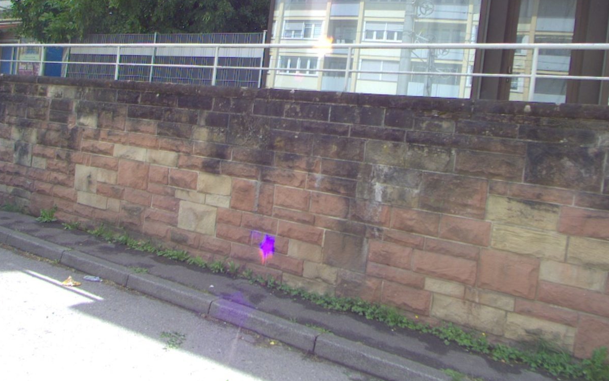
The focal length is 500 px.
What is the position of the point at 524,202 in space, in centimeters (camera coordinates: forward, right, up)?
(390, 164, -8)

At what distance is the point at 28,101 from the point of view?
6698 millimetres

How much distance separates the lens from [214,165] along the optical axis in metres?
5.22

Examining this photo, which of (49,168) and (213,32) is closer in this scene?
(49,168)

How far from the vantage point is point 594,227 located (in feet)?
12.2

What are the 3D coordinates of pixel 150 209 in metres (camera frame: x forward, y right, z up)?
(5.69, -1.76, -0.21)

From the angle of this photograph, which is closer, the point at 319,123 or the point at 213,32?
the point at 319,123

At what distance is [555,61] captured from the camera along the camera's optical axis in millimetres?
7375

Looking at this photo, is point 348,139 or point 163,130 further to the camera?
point 163,130

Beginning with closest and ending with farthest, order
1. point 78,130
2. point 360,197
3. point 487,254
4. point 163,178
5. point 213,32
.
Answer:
point 487,254, point 360,197, point 163,178, point 78,130, point 213,32

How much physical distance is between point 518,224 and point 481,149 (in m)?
0.60

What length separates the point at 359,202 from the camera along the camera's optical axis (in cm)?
449

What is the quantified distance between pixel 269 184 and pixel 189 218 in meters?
1.06

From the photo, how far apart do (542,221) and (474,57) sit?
3822mm

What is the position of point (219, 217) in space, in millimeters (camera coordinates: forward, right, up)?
(5190, -880, -260)

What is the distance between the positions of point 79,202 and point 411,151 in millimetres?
4261

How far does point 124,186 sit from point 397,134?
335cm

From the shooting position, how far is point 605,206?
3657 millimetres

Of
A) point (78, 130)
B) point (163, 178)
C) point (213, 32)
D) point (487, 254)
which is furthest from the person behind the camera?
point (213, 32)

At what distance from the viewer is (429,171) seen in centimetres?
423

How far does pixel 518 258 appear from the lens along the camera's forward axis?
3.94 m

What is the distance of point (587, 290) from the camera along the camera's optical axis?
3.76m

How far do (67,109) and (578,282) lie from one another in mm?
5870
